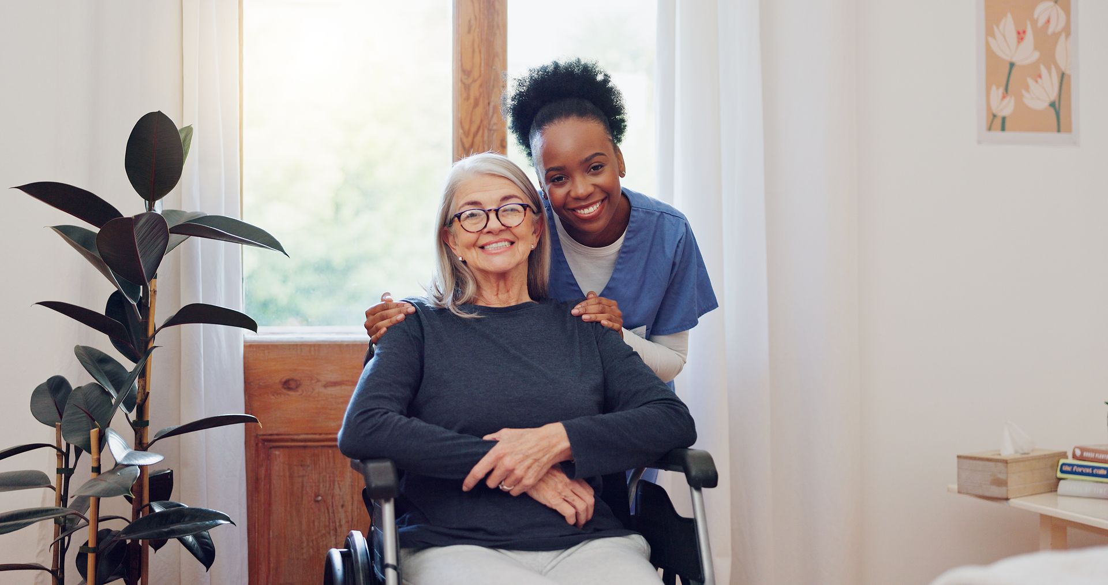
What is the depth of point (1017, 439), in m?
2.096
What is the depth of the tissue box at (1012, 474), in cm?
202.3
